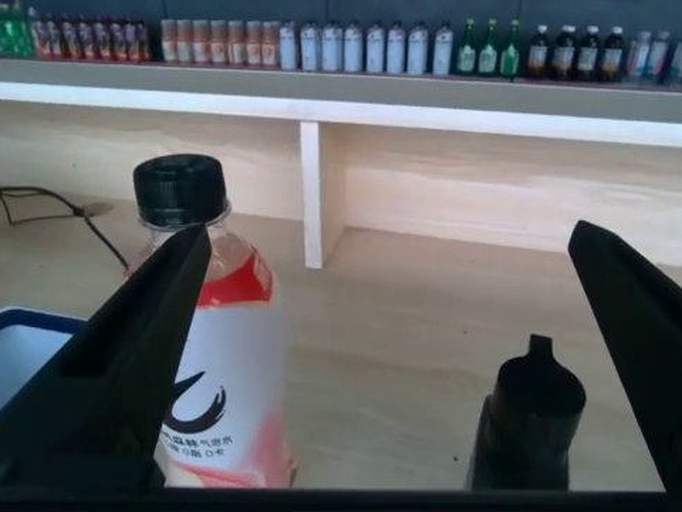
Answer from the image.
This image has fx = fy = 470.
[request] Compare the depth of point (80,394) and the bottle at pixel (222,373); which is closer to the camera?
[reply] point (80,394)
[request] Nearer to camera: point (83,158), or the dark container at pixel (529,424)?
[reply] the dark container at pixel (529,424)
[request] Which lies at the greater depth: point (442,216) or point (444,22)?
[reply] point (444,22)
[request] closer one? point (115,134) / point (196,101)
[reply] point (196,101)
